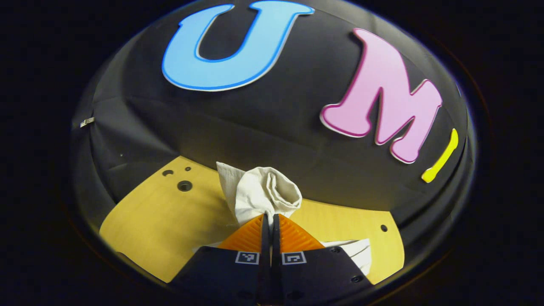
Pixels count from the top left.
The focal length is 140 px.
sensor-to-point (242,120) distance (inches) ... 10.9
point (301,108) camera depth (inches) ... 9.4
point (168,103) depth (from camera) (inches) ... 10.3
which nearer point (326,118) vs point (296,83) ... point (296,83)
estimated 3D distance, point (305,82) to point (227,118) (inches) ... 7.2
point (227,118) distance from lens (inches) ... 11.0
point (305,82) camera distance (inches) ... 8.0
